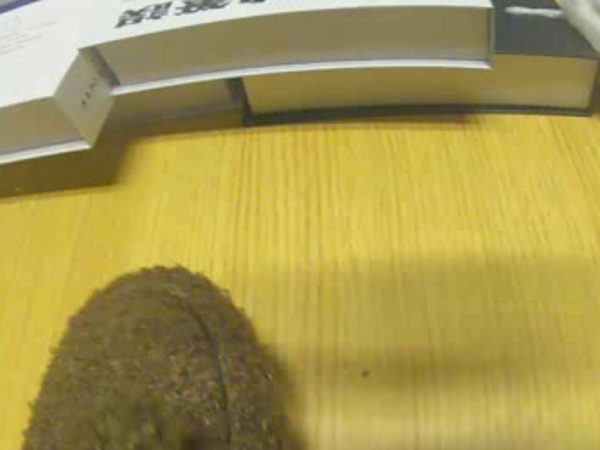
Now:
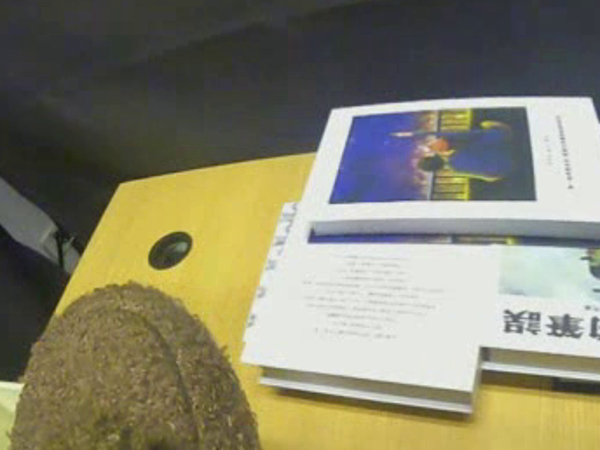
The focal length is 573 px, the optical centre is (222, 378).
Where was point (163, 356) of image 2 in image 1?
moved
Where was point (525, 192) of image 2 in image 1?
out of view
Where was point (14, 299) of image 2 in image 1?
out of view
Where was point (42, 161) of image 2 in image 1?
out of view
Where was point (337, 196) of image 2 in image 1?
out of view
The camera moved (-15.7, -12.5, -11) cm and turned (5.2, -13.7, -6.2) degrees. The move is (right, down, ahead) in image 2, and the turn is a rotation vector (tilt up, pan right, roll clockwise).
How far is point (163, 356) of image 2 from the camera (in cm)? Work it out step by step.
In image 1: it moved, so can't triangulate
Depth ~ 14.4 cm
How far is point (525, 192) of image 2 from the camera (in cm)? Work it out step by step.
In image 1: out of view, so can't triangulate
Depth ~ 34.5 cm
